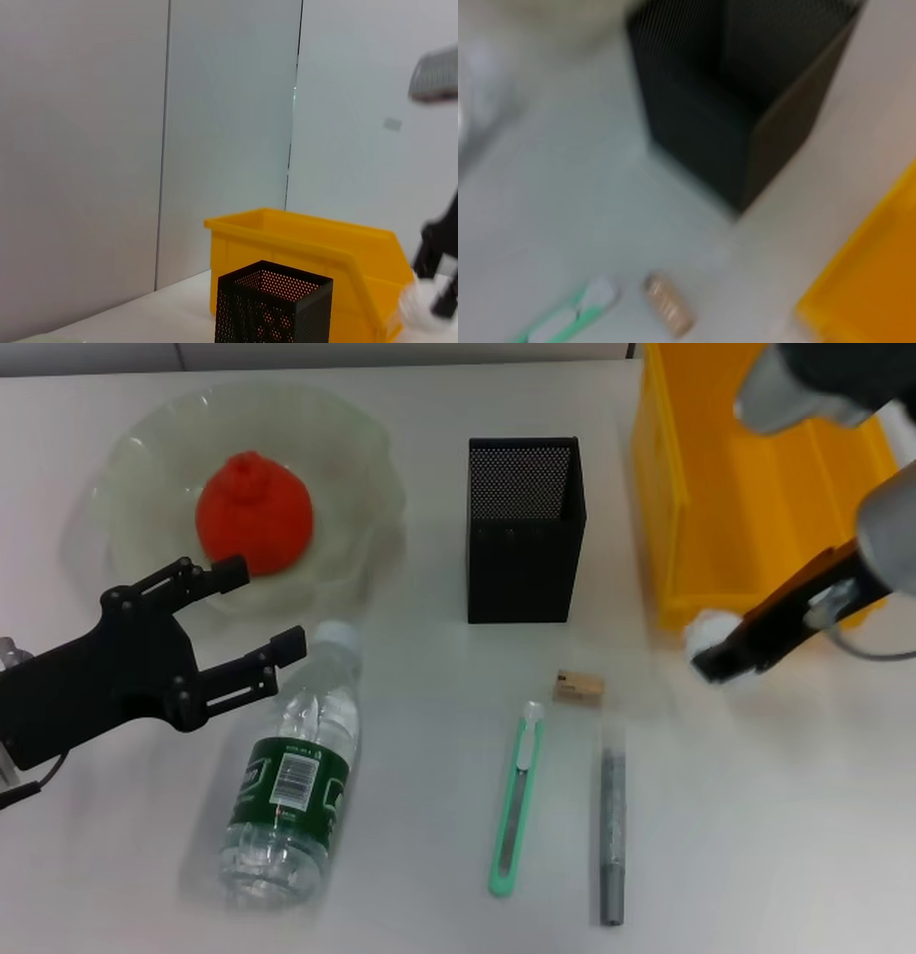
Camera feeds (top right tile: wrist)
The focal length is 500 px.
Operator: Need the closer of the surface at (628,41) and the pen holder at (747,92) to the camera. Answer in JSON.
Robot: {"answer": "surface at (628,41)"}
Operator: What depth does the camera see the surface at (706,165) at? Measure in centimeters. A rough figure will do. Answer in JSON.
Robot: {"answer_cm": 27}
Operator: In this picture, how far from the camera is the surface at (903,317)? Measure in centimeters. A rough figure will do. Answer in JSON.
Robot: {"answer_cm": 26}
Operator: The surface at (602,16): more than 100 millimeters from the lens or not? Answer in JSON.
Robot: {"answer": true}
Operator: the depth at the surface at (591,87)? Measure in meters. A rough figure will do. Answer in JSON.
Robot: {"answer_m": 0.32}
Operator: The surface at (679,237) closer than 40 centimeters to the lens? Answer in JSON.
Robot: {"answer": true}
